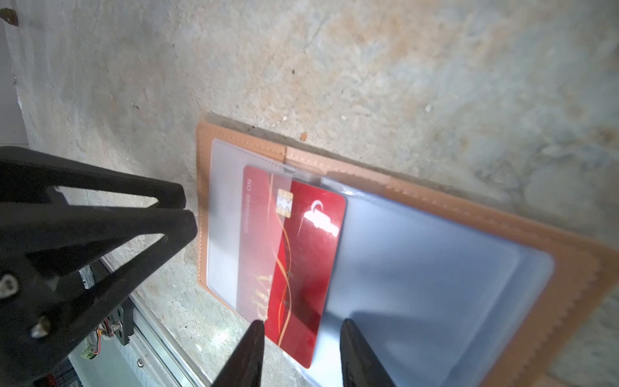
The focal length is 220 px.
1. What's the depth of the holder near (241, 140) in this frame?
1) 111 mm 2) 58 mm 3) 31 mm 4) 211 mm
1
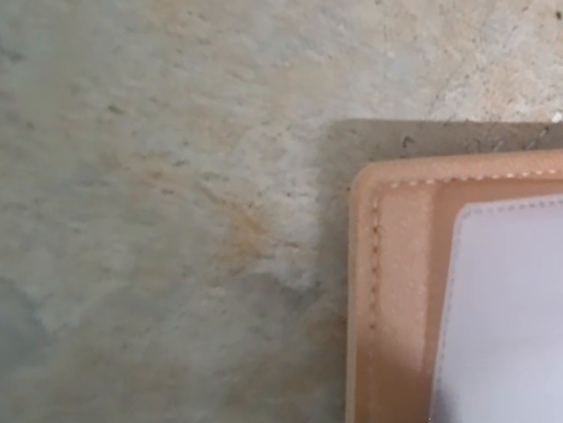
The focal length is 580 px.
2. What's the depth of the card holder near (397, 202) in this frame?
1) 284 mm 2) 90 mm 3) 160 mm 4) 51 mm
2
